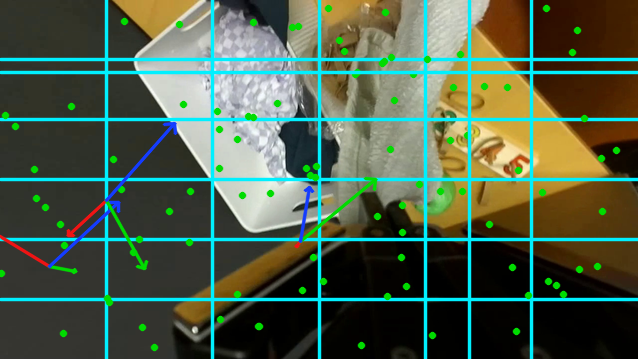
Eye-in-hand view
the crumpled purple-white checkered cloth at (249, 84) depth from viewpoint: 22.3 inches.
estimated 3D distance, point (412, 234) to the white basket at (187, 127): 24.2 inches.
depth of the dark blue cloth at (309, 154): 23.8 inches.
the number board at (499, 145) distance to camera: 23.8 inches.
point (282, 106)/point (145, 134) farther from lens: Point (145, 134).
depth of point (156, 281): 23.5 inches.
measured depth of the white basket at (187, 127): 26.1 inches.
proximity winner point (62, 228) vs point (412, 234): Point (412, 234).
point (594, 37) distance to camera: 22.0 inches.
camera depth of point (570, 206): 22.5 inches.
